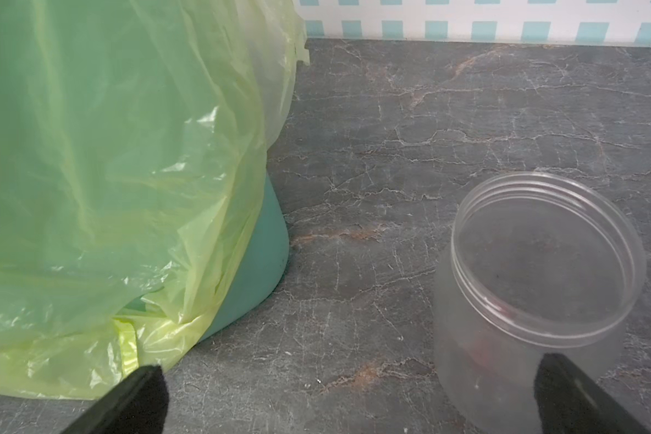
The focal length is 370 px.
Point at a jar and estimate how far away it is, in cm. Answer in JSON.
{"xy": [502, 308], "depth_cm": 12.3}
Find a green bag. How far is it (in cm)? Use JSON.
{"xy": [62, 28], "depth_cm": 10.9}
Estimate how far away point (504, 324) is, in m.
0.126
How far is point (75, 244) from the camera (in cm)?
15.2
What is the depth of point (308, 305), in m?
0.272
